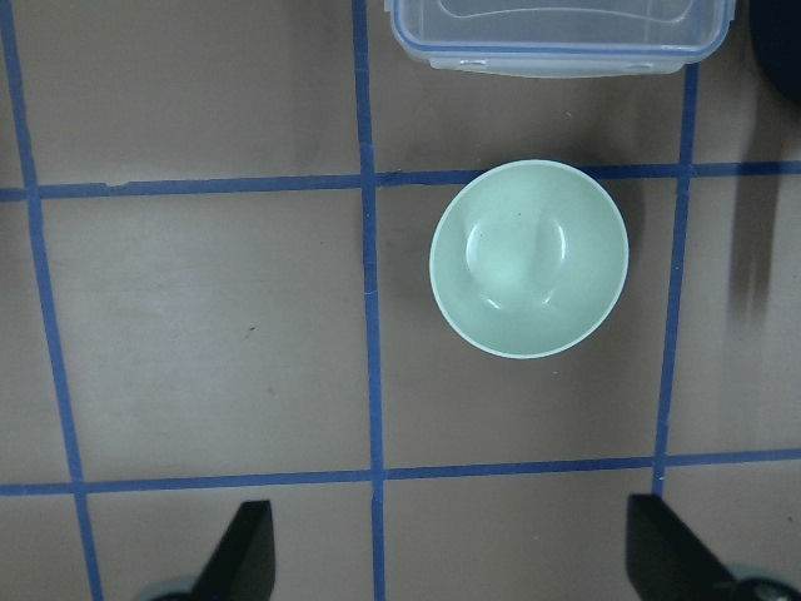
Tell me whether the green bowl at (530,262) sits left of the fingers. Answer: No
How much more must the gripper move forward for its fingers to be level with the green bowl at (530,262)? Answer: 284 millimetres
